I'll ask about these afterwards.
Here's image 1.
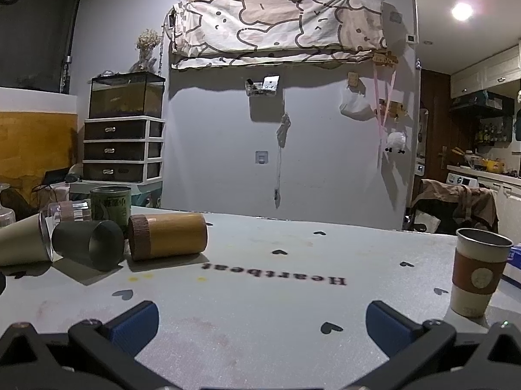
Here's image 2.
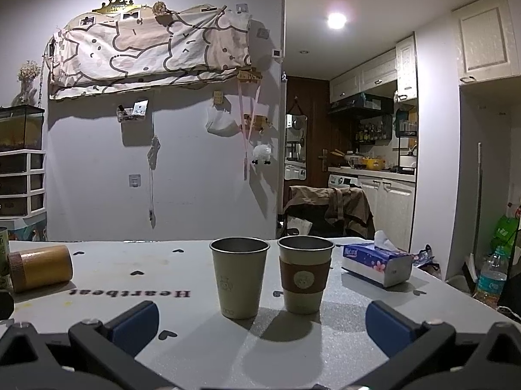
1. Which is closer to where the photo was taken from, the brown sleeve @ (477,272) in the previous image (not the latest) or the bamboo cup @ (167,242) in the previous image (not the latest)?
the brown sleeve
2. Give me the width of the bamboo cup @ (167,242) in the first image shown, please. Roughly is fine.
69 millimetres
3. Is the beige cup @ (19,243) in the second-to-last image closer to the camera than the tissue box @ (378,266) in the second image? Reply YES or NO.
YES
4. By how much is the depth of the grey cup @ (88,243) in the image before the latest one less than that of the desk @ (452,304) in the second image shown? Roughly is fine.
75 millimetres
